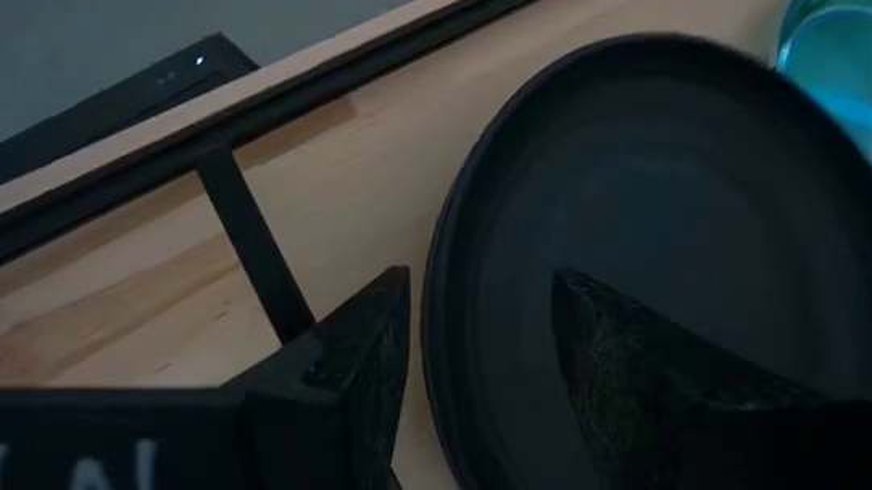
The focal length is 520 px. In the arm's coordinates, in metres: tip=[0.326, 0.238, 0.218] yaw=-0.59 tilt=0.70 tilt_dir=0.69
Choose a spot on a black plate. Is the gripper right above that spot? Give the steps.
Black plate: at (661, 174)
Spot straight below the gripper: (453, 312)
Error right in the picture ≈ 0.084 m
Error up in the picture ≈ 0.054 m
Picture right, in the arm's axes = (cos(yaw), sin(yaw)) = (cos(-0.59), sin(-0.59)) = (0.831, -0.556)
Picture up, in the arm's axes = (-sin(yaw), cos(yaw)) = (0.556, 0.831)
Move = error right × picture right + error up × picture up = 0.084 × (0.831, -0.556) + 0.054 × (0.556, 0.831) = (0.100, -0.002) m
Target = tip + move = (0.326, 0.238) + (0.100, -0.002) = (0.426, 0.236) m
Distance to move = √(0.100² + (-0.002)²) = 0.100 m
Lined up (within 0.02 m)? 0.100 ≥ 0.02, so no
